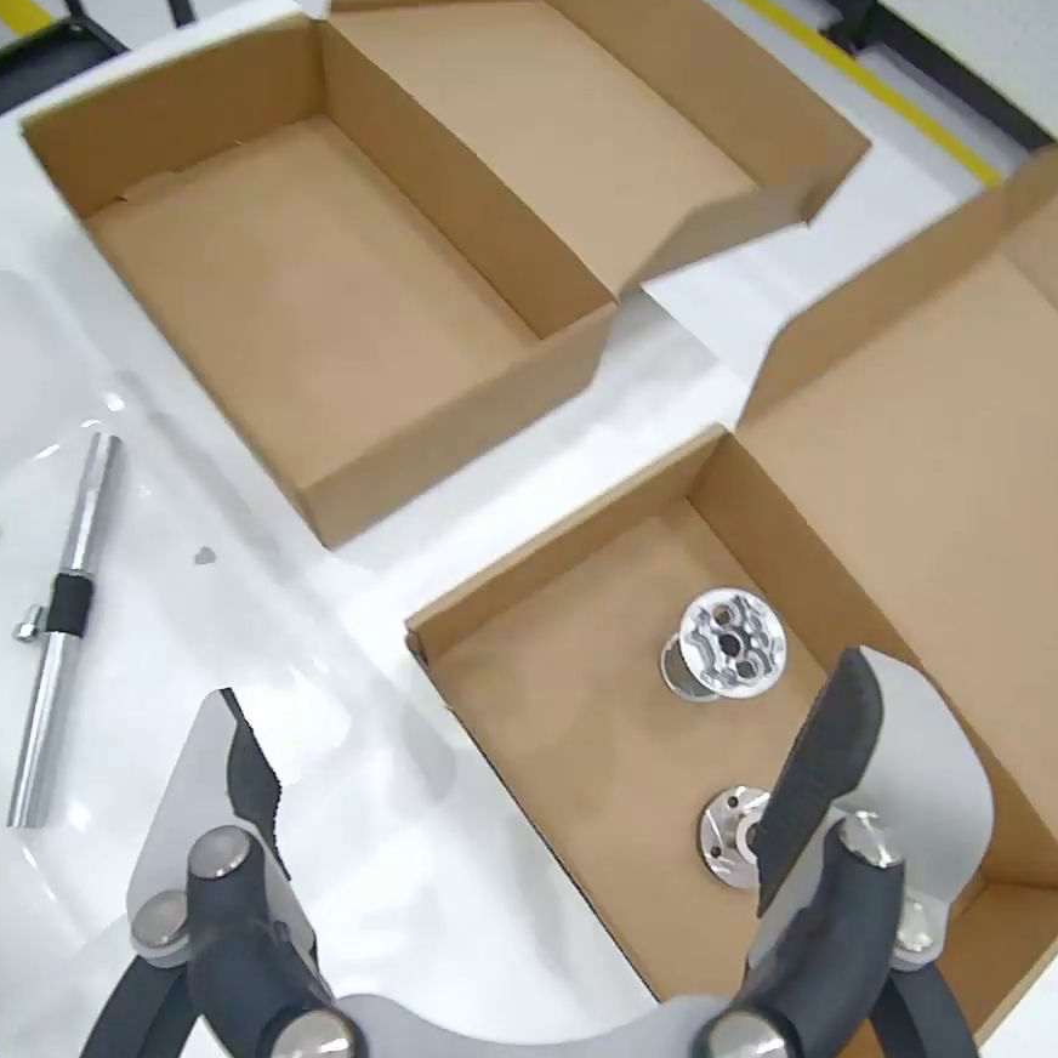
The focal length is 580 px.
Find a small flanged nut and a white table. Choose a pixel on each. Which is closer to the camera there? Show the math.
Small flanged nut: at (726, 842), depth: about 30.1 cm
White table: at (368, 598), depth: about 33.6 cm
Depths: 30.1 < 33.6
Closer to the camera: small flanged nut
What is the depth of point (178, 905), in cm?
7.6
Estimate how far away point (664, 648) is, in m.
0.331
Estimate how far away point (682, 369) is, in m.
0.422
